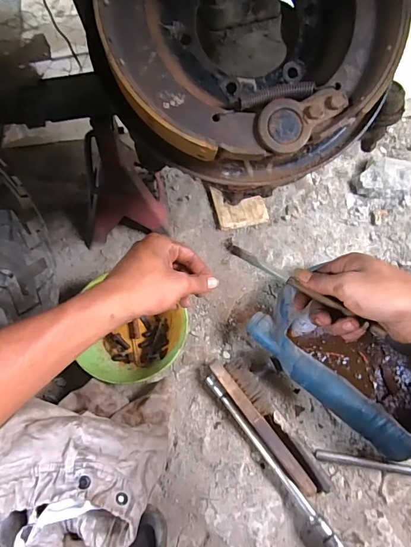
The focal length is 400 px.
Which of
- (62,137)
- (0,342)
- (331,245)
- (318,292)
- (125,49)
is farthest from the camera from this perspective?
(62,137)

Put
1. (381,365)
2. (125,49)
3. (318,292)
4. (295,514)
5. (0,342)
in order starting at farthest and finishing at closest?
1. (381,365)
2. (295,514)
3. (318,292)
4. (125,49)
5. (0,342)

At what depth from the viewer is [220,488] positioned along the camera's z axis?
602 millimetres

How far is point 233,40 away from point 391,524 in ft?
2.145

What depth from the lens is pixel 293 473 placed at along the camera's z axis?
58.3 centimetres

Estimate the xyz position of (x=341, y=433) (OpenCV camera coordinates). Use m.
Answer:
(0.218, 0.258, 0.641)

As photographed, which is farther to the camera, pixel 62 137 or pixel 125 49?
pixel 62 137

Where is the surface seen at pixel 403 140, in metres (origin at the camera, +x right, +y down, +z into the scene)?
(0.466, -0.314, 0.939)

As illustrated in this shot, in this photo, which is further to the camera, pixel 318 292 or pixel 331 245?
pixel 331 245

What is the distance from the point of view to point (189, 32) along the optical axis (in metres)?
0.348

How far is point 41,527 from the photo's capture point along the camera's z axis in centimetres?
46.9

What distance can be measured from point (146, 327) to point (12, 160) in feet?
1.661

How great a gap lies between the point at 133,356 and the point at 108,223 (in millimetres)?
264

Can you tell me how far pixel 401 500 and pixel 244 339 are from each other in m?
0.334

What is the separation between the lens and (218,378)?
0.656m

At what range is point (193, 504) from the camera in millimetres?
593

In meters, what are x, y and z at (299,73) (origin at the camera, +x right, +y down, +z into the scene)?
(0.084, -0.177, 0.354)

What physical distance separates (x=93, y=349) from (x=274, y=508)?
0.387 m

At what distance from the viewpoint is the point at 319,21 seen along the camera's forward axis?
35.1 centimetres

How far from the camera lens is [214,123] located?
0.332 metres

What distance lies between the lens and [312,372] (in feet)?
2.028

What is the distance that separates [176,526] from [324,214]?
2.062 ft
